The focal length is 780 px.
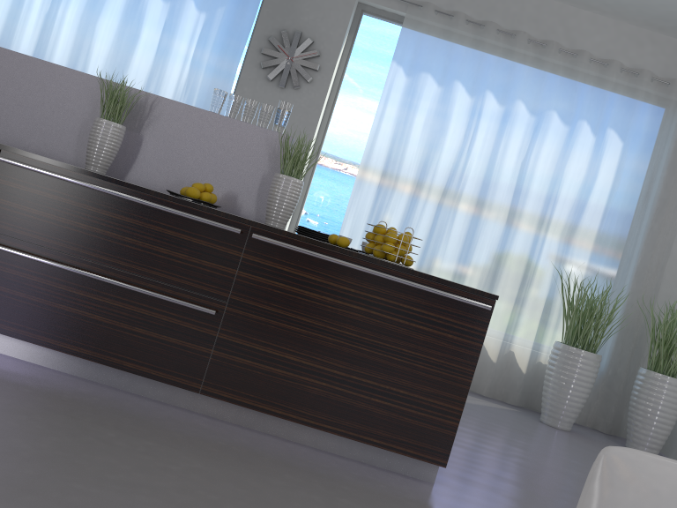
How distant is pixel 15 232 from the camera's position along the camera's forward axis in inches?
131

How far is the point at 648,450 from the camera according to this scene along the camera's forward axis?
605 cm

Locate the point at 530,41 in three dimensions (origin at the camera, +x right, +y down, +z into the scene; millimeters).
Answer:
(1671, -1848, 6717)

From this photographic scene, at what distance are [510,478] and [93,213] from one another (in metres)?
2.36

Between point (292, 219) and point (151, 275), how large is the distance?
11.9ft

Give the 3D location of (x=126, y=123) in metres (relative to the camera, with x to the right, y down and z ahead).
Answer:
(-1.02, -0.63, 3.81)

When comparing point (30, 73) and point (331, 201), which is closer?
point (30, 73)

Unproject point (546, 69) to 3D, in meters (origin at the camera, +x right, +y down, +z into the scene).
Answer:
(1.80, -1.60, 6.66)

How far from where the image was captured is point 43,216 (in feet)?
10.9

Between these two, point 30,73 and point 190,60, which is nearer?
point 30,73

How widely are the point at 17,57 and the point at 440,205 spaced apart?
12.4 feet

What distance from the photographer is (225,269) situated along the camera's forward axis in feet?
10.9

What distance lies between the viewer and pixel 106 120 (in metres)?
3.61

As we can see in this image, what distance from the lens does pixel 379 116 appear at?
22.1ft

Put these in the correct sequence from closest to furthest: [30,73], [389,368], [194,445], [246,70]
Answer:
1. [194,445]
2. [389,368]
3. [30,73]
4. [246,70]

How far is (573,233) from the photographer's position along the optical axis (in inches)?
264

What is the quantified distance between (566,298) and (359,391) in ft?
11.0

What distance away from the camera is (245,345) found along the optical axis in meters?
3.32

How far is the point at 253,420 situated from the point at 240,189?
1.11 m

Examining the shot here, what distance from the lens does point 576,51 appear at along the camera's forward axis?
669 cm

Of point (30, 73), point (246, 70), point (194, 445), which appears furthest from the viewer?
point (246, 70)

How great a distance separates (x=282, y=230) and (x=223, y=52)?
3.85 metres

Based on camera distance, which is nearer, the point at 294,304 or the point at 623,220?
the point at 294,304
